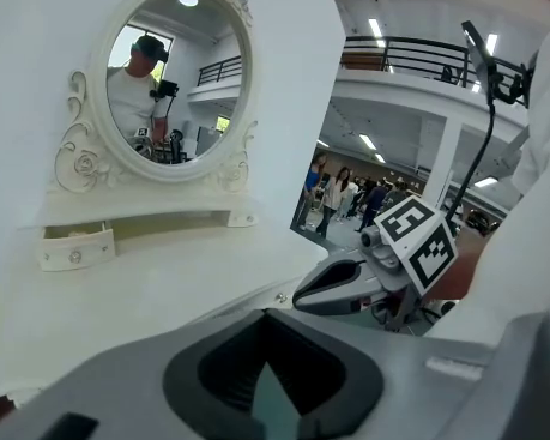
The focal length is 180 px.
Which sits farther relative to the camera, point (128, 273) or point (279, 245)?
point (279, 245)

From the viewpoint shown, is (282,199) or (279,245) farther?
(282,199)

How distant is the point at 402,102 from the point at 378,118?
0.93m

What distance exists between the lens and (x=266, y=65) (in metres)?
0.64

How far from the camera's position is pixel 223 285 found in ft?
1.33

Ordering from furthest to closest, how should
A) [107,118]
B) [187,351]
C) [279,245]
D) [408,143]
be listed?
[408,143] → [279,245] → [107,118] → [187,351]

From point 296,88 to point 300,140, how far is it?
12.13 inches

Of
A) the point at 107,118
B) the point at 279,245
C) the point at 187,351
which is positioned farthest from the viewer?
the point at 279,245

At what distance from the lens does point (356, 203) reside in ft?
18.26

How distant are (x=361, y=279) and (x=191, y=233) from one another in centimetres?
54.4

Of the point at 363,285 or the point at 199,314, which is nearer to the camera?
the point at 363,285

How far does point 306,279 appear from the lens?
0.24m

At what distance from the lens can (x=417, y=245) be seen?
5.90 inches

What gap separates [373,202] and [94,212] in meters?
5.28

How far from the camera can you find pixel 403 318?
197mm

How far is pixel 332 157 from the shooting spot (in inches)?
208.30

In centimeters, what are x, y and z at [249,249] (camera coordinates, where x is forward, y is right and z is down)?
(60.1, -8.5, 10.2)

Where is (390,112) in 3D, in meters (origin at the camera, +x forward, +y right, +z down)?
(2.869, 2.192, -2.026)

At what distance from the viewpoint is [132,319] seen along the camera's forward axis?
236 mm

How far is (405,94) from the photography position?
93.85 inches

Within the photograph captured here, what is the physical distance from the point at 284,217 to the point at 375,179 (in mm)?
5306

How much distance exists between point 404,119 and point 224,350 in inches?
167.64

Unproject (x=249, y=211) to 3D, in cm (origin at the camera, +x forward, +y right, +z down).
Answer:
(74.9, -10.5, -3.6)
